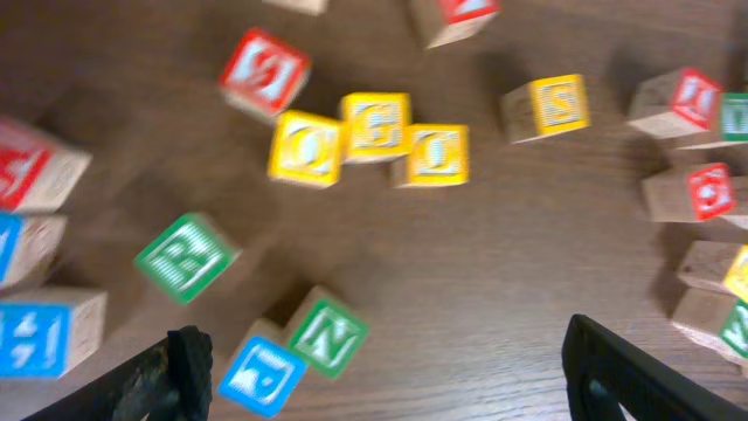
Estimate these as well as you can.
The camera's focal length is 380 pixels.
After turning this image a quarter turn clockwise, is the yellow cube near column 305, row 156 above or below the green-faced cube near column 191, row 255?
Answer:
below
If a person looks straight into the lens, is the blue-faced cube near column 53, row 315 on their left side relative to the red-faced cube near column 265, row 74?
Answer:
no
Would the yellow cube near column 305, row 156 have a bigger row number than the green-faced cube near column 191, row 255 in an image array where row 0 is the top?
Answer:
no
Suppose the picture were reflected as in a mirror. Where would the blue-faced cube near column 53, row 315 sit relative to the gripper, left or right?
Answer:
right
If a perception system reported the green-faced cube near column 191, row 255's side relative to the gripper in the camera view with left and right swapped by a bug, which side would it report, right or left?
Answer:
right
